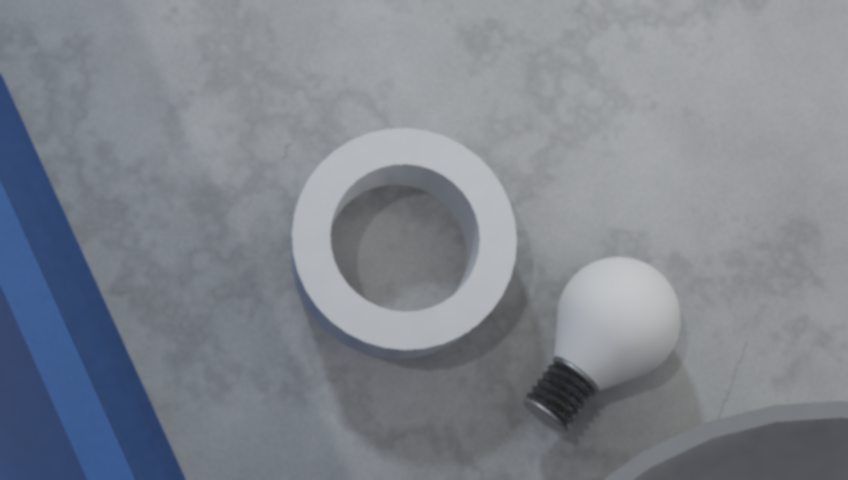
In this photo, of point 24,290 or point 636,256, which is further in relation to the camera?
point 636,256

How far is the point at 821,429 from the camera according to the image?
0.247 metres

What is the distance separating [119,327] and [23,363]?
0.021 metres

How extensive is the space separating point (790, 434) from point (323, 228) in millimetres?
103

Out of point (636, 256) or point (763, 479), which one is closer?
point (763, 479)

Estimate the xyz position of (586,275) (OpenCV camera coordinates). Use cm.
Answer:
(3.5, 0.8, 28.0)

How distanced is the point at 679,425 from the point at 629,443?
0.012 metres

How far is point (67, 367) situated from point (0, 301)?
0.124 metres

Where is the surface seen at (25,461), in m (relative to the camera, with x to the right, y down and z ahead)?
(-0.084, 0.047, 0.275)

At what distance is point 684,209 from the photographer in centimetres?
30.7

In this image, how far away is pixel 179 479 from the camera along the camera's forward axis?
25.8 centimetres

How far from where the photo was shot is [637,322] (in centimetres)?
27.3

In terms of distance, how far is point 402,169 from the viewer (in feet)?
0.937

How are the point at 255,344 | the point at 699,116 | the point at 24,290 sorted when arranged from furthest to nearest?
the point at 699,116, the point at 255,344, the point at 24,290

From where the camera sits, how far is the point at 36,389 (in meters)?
0.278

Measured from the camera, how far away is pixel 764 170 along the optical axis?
311mm

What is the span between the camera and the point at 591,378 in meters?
0.277

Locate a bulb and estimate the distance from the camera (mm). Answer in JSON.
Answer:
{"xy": [605, 336], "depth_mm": 274}
